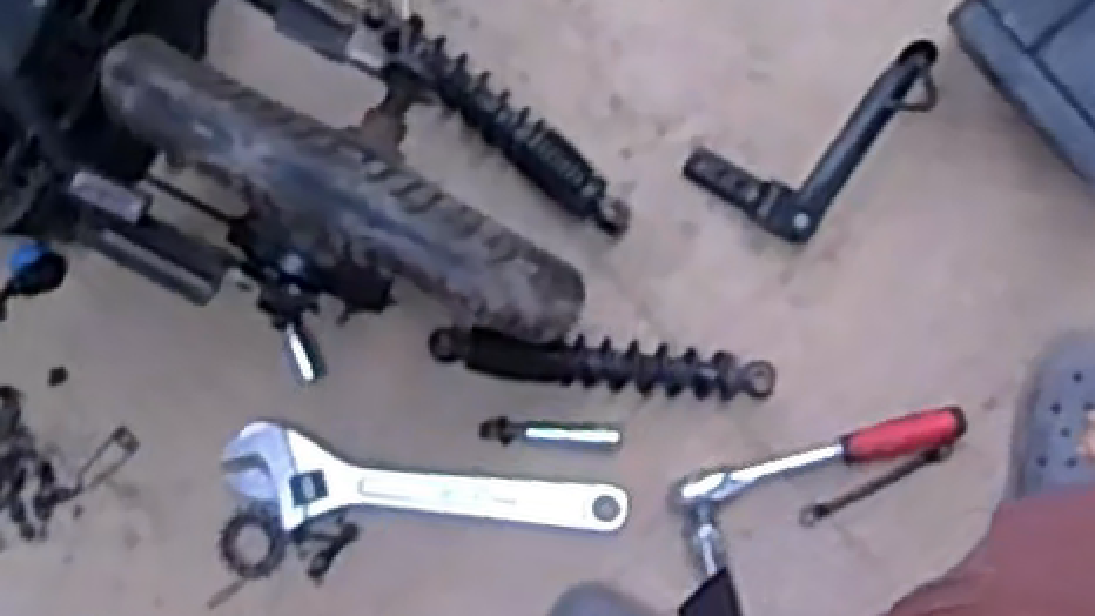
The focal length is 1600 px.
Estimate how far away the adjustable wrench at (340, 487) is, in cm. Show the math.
Opposite edges: (222, 456), (623, 528)
Actual size across the view ≈ 34.5 cm
Size in the image = √((623 − 222)² + (528 − 456)²) = 407 px
Depth = focal length × actual size / size in the image = 1600 × 34.5 / 407 = 135.6 cm
